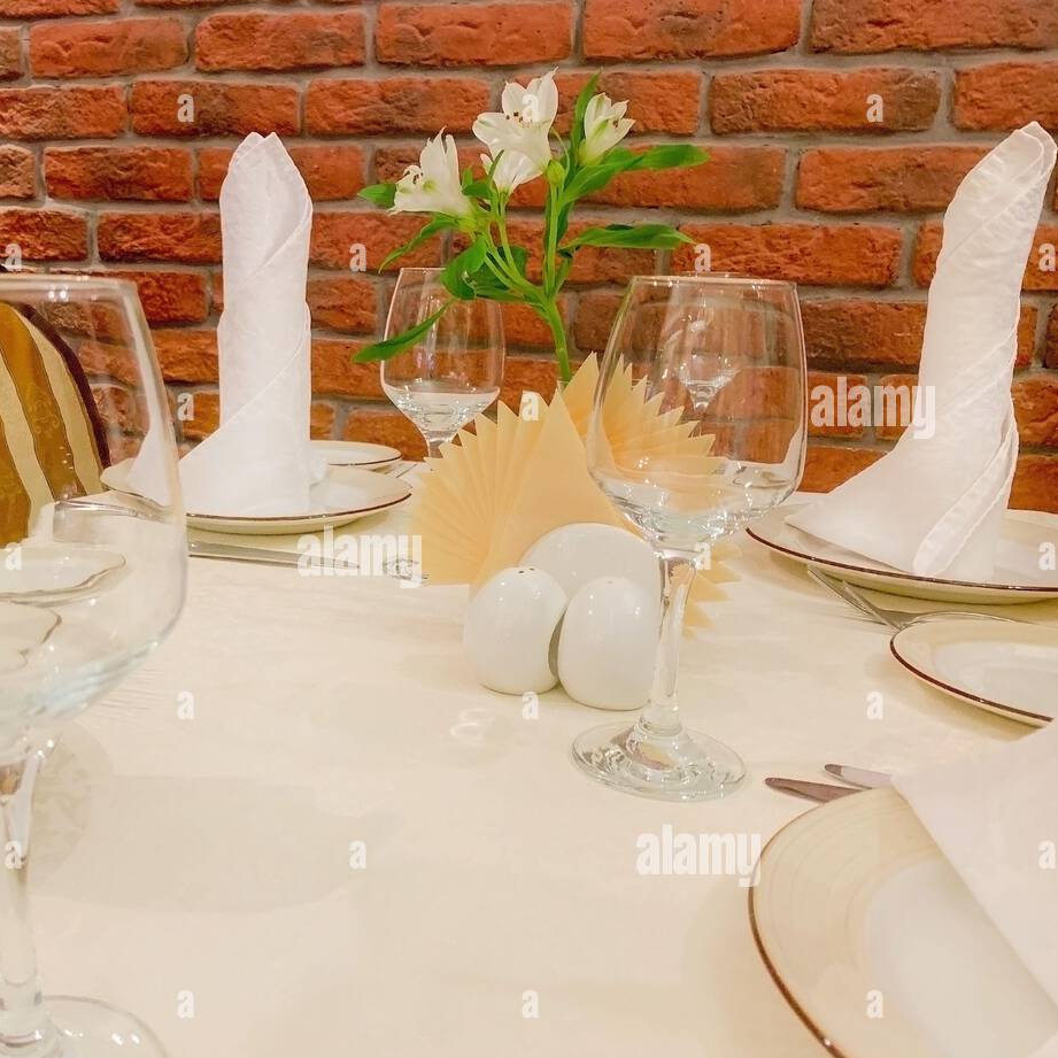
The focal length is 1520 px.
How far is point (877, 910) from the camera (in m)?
0.545
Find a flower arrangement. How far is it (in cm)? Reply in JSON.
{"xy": [493, 195], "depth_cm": 92.8}
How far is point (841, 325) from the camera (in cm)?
137.7
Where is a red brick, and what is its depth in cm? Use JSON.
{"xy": [824, 100], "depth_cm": 131.7}
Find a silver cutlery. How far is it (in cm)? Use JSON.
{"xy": [886, 612], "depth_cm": 85.1}
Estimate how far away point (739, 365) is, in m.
0.656
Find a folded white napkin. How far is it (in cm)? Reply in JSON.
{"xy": [965, 383], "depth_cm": 88.0}
